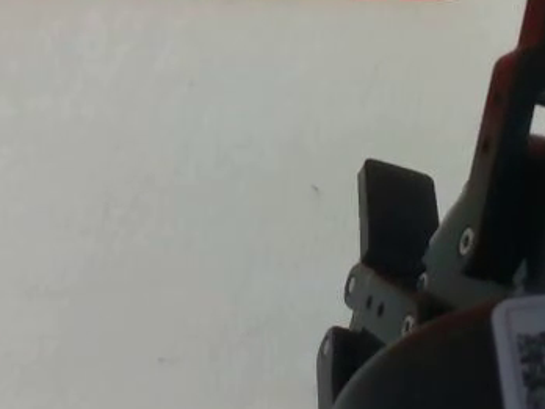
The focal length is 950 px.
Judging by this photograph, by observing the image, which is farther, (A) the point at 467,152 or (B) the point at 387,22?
(A) the point at 467,152

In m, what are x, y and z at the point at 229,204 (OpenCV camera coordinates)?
(-0.027, 0.000, 0.592)

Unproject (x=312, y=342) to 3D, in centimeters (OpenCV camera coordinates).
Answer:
(3.1, 10.8, 75.1)

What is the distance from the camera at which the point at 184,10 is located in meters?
0.475

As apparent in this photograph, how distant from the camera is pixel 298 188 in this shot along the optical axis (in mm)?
616

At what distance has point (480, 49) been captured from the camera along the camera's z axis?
2.012ft

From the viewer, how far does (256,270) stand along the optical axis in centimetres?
65.1

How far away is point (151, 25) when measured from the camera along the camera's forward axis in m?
0.472

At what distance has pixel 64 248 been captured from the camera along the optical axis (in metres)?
0.546

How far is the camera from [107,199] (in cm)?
53.7

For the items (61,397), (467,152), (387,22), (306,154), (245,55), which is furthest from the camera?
(467,152)

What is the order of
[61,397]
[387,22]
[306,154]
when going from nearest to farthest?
[387,22]
[306,154]
[61,397]

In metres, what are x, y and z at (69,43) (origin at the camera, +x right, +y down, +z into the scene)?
(-0.095, -0.076, 0.456)

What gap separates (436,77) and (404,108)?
0.029 m

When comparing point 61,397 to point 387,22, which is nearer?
point 387,22

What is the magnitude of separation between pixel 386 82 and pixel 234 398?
0.293 meters

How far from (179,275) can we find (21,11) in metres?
0.229

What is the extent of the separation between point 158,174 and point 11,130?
3.74 inches

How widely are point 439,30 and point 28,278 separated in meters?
0.283

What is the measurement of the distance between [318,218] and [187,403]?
0.180m

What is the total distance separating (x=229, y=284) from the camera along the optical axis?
646mm

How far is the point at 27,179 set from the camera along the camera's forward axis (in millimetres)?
499

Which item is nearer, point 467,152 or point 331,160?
point 331,160
